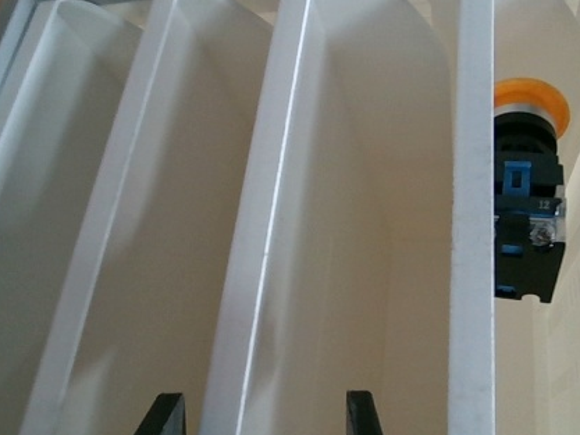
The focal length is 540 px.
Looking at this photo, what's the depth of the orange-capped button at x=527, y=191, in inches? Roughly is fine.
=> ~7 inches
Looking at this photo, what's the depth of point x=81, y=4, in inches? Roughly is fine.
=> ~10 inches
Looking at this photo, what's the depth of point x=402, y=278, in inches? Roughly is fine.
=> ~17 inches
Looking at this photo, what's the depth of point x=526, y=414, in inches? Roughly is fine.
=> ~17 inches
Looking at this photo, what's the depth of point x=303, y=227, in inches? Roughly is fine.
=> ~8 inches
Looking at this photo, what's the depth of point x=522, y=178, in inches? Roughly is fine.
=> ~7 inches
